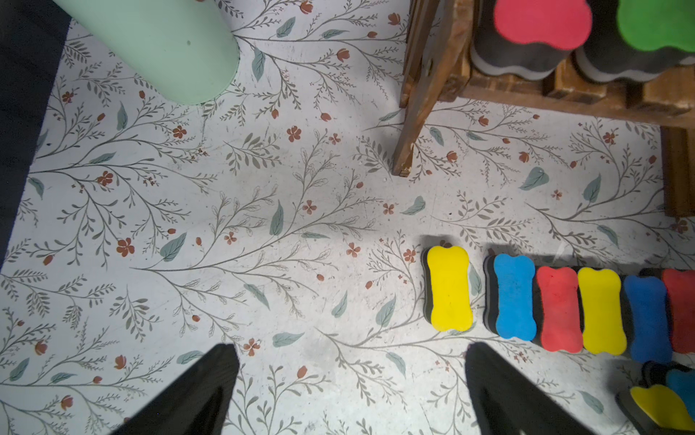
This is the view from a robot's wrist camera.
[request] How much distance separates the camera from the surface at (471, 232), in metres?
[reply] It's about 0.25 m away.
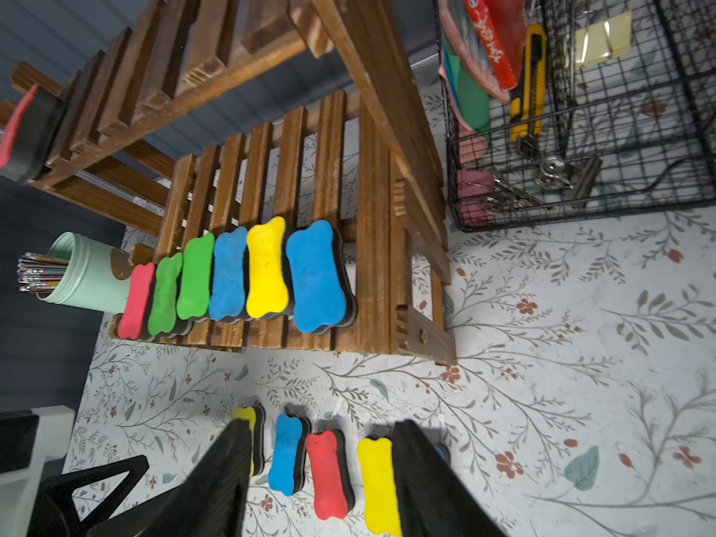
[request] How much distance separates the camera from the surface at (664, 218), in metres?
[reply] It's about 0.29 m away.
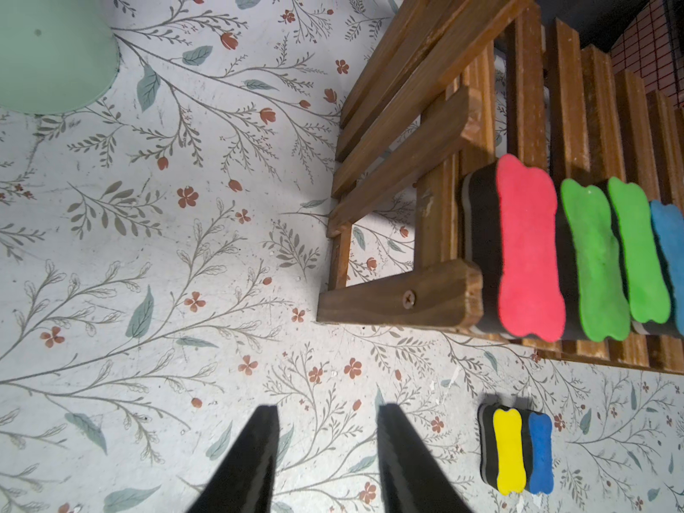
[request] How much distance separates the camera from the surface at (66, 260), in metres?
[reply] It's about 0.19 m away.
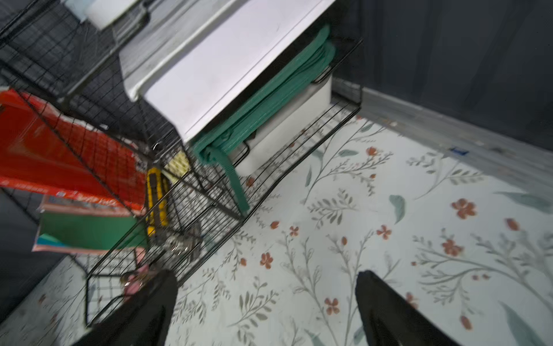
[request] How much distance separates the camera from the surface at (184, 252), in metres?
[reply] It's about 0.28 m away.
